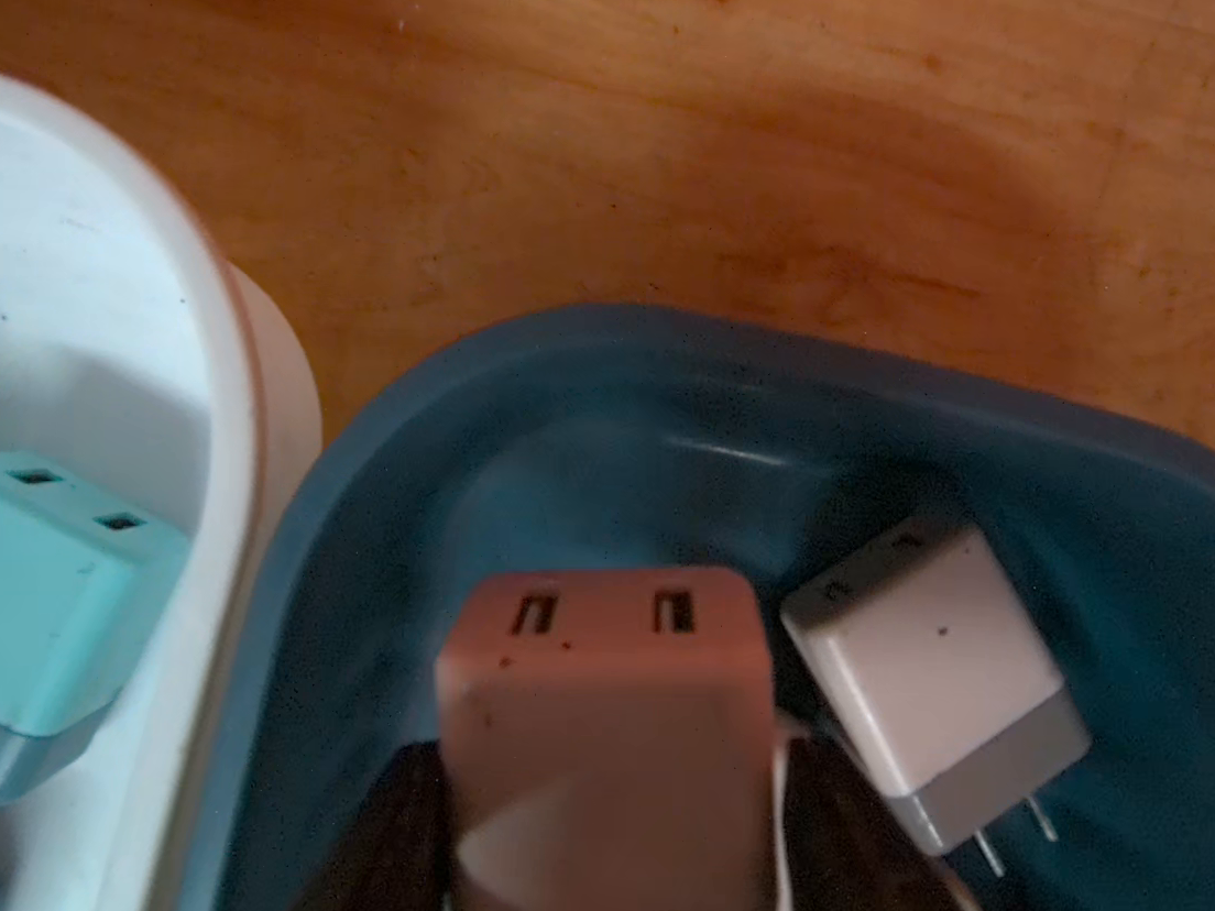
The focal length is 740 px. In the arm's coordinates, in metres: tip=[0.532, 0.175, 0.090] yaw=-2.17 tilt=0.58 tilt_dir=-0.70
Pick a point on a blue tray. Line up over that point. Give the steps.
Blue tray: at (1183, 516)
Spot straight below the gripper: (619, 781)
Gap right in the image ~ 0.086 m
Gap up in the image ~ 0.031 m
Image right, in the arm's axes = (cos(yaw), sin(yaw)) = (cos(-2.17), sin(-2.17)) = (-0.564, -0.826)
Image up, in the arm's axes = (-sin(yaw), cos(yaw)) = (0.826, -0.564)
Move = gap right * image right + gap up * image up = 0.086 * (-0.564, -0.826) + 0.031 * (0.826, -0.564) = (-0.023, -0.089) m
Target = tip + move = (0.532, 0.175) + (-0.023, -0.089) = (0.509, 0.086) m
Distance to move = sqrt((-0.023)**2 + (-0.089)**2) = 0.092 m
Lined up before the move (within 0.02 m)? 0.092 >= 0.02, so no
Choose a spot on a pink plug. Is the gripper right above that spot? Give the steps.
Pink plug: at (600, 698)
Spot straight below the gripper: (619, 781)
Gap right in the image ~ -0.004 m
Gap up in the image ~ 0.015 m
Image right, in the arm's axes = (cos(yaw), sin(yaw)) = (cos(-2.17), sin(-2.17)) = (-0.564, -0.826)
Image up, in the arm's axes = (-sin(yaw), cos(yaw)) = (0.826, -0.564)
Move = gap right * image right + gap up * image up = -0.004 * (-0.564, -0.826) + 0.015 * (0.826, -0.564) = (0.015, -0.005) m
Target = tip + move = (0.532, 0.175) + (0.015, -0.005) = (0.547, 0.170) m
Distance to move = sqrt(0.015**2 + (-0.005)**2) = 0.016 m
Lined up (within 0.02 m)? 0.016 < 0.02, so yes
